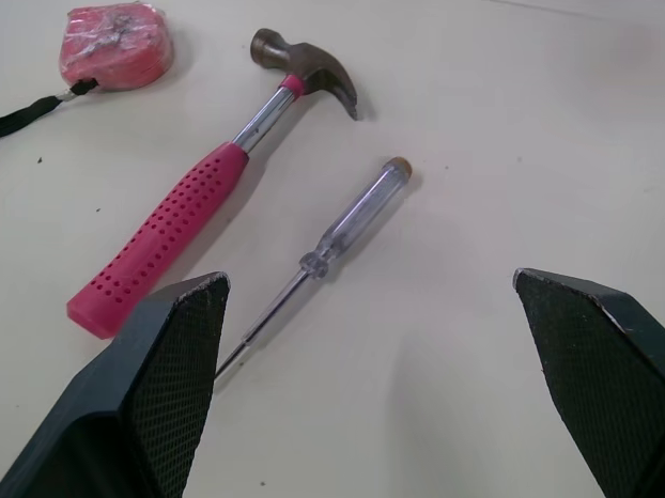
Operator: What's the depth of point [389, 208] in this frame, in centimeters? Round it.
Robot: 19 centimeters, roughly.
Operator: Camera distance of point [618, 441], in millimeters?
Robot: It's roughly 65 millimeters from the lens.
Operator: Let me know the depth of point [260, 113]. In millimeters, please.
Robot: Point [260, 113] sits about 205 millimeters away.
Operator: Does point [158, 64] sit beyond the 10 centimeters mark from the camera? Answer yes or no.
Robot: Yes
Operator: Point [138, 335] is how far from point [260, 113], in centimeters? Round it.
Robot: ~16 centimeters
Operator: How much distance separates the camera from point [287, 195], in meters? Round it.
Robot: I'd say 0.19 meters.
